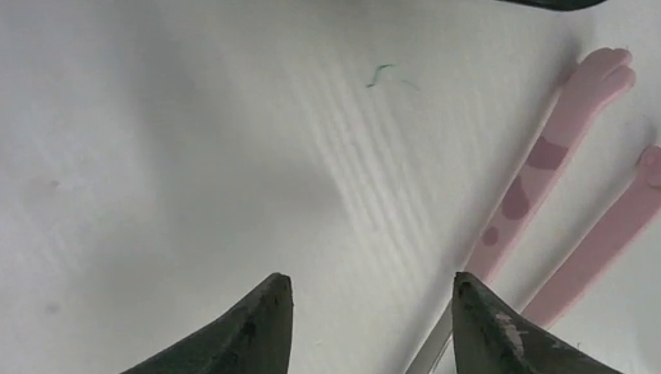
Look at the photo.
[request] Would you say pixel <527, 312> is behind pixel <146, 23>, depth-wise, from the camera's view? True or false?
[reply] true
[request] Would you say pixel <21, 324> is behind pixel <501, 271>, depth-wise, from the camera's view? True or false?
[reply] false
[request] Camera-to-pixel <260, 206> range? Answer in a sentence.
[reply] The camera is separated from pixel <260, 206> by 7.1 inches.
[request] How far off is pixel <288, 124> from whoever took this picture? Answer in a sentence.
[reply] Seen from the camera, pixel <288, 124> lies at a depth of 7.0 inches.
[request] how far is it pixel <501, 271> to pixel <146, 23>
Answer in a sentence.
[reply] The distance from pixel <501, 271> to pixel <146, 23> is 5.9 inches.
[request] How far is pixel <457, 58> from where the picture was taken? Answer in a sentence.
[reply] From the lens, pixel <457, 58> is about 7.4 inches away.
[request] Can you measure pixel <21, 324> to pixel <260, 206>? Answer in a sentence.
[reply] Taking depth into account, pixel <21, 324> and pixel <260, 206> are 3.1 inches apart.
